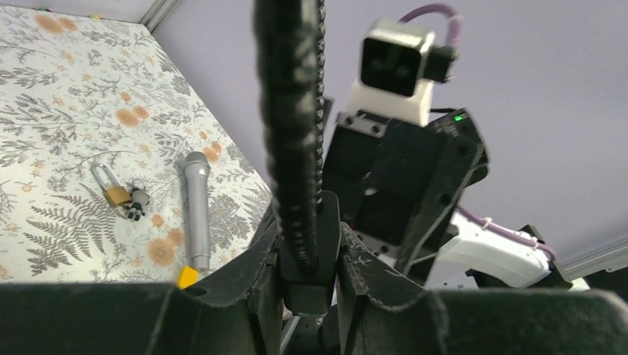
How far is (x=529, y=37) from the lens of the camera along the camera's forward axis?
64.4cm

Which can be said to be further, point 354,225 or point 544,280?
point 544,280

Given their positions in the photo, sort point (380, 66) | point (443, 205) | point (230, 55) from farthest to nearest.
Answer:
point (230, 55), point (380, 66), point (443, 205)

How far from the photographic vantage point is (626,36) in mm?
599

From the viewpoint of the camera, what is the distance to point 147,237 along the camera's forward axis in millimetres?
517

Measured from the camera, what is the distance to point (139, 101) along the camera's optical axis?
66.9 centimetres

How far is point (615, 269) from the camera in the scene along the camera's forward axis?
0.782 metres

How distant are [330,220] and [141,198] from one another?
498 mm

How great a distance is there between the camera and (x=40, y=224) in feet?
1.357

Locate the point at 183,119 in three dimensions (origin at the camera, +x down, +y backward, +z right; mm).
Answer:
(-126, -743, -284)

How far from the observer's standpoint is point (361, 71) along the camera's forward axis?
0.790ft

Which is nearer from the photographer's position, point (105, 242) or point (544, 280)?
point (544, 280)

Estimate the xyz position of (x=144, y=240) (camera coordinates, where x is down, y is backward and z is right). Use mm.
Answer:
(95, -510, -255)

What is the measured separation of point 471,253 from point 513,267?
0.072m

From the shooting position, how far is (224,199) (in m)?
0.706

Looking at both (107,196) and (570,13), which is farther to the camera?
(570,13)

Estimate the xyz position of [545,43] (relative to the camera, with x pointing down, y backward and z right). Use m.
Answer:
(-0.252, -0.639, 0.435)

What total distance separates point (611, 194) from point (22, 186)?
99.9 cm

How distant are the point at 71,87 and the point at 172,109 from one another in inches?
7.71

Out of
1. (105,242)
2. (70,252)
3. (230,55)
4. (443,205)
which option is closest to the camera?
(443,205)

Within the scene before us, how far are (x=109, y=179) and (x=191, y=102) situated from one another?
332mm

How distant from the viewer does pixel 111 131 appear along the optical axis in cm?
57.6

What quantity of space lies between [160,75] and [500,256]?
2.453 feet
